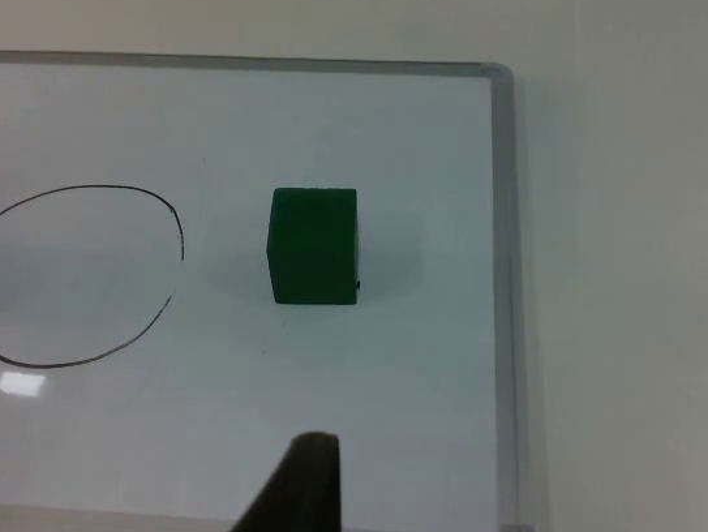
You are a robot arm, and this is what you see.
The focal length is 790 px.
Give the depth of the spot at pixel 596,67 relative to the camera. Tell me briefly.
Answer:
Its depth is about 61.5 cm.
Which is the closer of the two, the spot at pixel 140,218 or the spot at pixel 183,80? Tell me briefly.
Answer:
The spot at pixel 140,218 is nearer the lens.
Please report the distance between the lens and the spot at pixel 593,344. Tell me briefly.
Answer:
Roughly 45.0 cm.
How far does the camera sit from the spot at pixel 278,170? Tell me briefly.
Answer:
Looks like 55.0 cm.
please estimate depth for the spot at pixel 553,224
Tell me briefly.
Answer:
51.1 cm from the camera.
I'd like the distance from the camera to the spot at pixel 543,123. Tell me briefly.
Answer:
The camera is 57.6 cm from the spot at pixel 543,123.
